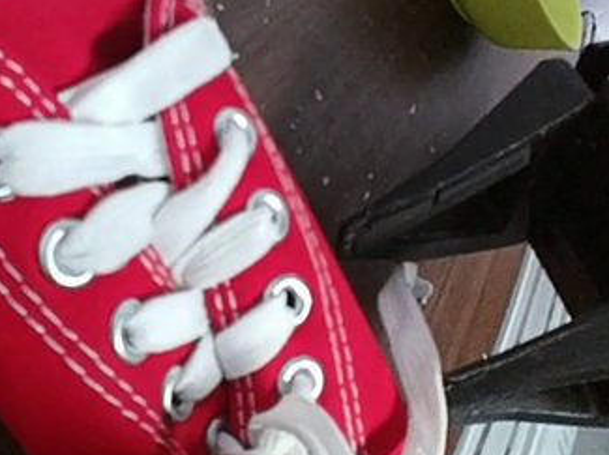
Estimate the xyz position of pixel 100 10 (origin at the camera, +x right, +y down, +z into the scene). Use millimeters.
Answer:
(-33, -36, 96)

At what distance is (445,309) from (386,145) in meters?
0.07

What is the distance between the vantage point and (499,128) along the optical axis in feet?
0.51

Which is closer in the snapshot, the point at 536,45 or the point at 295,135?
the point at 295,135

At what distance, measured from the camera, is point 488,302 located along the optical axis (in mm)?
292

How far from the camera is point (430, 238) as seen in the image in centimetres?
17.3

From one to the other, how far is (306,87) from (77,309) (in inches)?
5.35

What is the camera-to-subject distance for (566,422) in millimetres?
164

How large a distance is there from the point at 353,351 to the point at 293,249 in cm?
2.4

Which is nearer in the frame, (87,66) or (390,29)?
(87,66)

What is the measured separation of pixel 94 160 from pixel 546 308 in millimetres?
323

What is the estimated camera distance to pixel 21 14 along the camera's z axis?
8.1 centimetres

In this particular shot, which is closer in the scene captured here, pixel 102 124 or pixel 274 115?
pixel 102 124

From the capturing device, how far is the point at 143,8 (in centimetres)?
10.3

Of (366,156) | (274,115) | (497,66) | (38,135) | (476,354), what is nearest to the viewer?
(38,135)

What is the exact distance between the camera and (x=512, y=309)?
0.32 m

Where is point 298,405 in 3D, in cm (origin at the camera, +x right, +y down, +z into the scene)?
(-0.1, 3.1, 10.8)

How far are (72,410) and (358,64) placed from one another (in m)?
0.18

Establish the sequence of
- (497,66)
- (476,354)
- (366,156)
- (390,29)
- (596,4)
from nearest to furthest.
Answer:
(366,156) < (390,29) < (476,354) < (497,66) < (596,4)

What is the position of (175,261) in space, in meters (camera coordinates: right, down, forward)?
(-0.022, 0.006, 0.104)

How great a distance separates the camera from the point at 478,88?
1.035 feet

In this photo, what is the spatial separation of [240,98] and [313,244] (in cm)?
3.1

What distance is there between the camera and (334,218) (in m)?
0.20
